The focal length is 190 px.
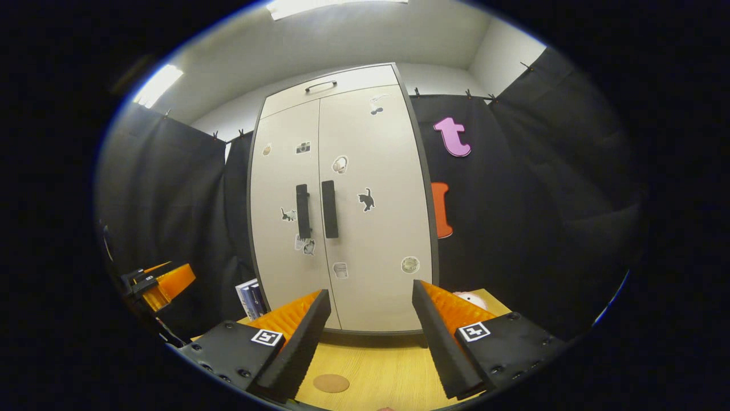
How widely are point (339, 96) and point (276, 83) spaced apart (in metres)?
1.624

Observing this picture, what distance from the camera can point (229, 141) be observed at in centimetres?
95.3

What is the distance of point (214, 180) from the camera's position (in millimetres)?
821

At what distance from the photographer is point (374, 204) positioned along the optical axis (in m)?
0.412

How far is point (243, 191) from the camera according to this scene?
0.931 meters

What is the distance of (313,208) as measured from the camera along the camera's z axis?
0.429 m

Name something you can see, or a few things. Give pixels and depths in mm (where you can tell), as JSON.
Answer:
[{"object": "book-like pack", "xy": [250, 297], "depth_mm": 465}, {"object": "small round brown disc", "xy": [331, 383]}]

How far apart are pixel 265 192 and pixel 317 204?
183mm

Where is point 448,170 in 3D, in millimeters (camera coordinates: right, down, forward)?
(448, -243, 898)

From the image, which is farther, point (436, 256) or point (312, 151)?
point (312, 151)

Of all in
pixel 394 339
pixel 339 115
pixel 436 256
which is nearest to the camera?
pixel 436 256

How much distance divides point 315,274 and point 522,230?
43.36 inches

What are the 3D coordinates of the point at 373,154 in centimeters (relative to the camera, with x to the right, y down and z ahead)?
(1.7, -15.0, 42.0)

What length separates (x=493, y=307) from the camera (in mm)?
589

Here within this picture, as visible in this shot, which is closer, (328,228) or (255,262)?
(328,228)

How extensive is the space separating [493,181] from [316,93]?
39.09 inches

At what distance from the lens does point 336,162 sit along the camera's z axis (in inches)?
16.96

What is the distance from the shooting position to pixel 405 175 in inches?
16.04
